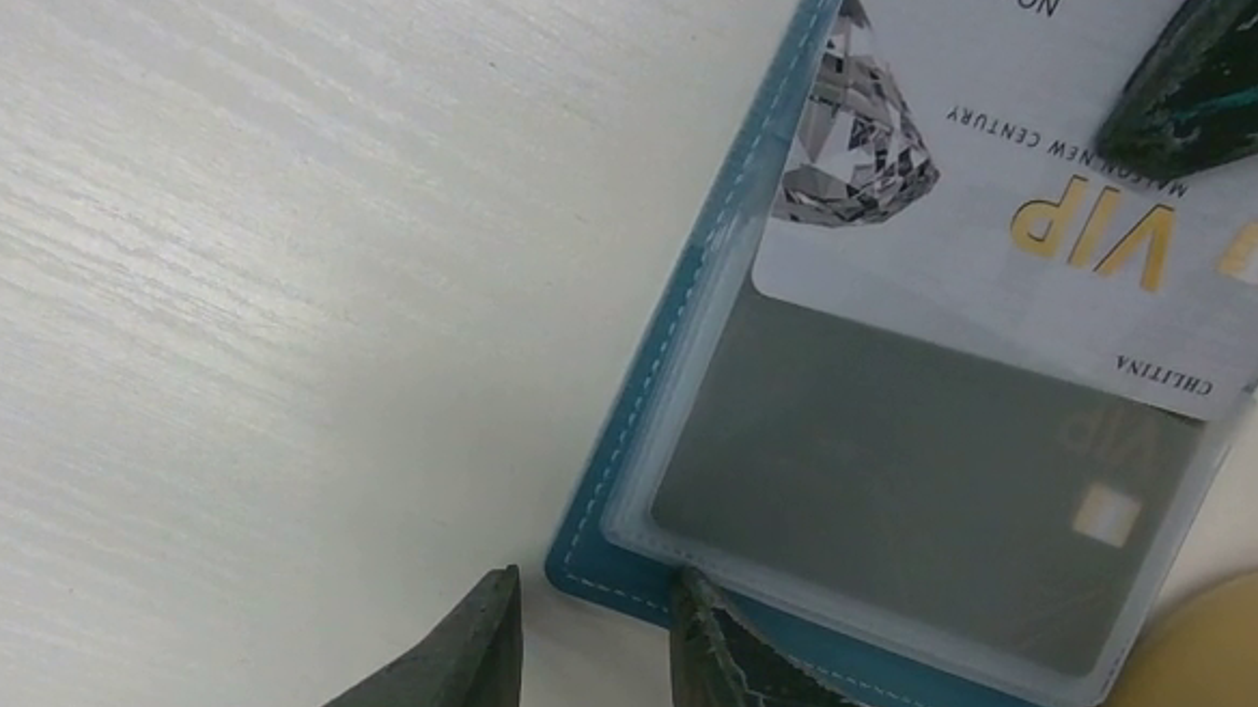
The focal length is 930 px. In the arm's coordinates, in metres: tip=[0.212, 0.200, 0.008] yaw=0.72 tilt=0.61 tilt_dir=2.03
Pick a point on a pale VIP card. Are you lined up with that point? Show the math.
Pale VIP card: pixel (959, 229)
Where the gripper would land if lowered vertically: (589, 577)
Offset right in the picture ≈ 0.055 m
Offset up in the picture ≈ 0.055 m
Picture right, in the arm's axes = (cos(yaw), sin(yaw)) = (cos(0.72), sin(0.72)) = (0.752, 0.659)
Picture up, in the arm's axes = (-sin(yaw), cos(yaw)) = (-0.659, 0.752)
Move = offset right × picture right + offset up × picture up = 0.055 × (0.752, 0.659) + 0.055 × (-0.659, 0.752) = (0.005, 0.078) m
Target = tip + move = (0.212, 0.200) + (0.005, 0.078) = (0.217, 0.278) m
Length of the move = √(0.005² + 0.078²) = 0.078 m
Lined up (within 0.02 m)? 0.078 ≥ 0.02, so no
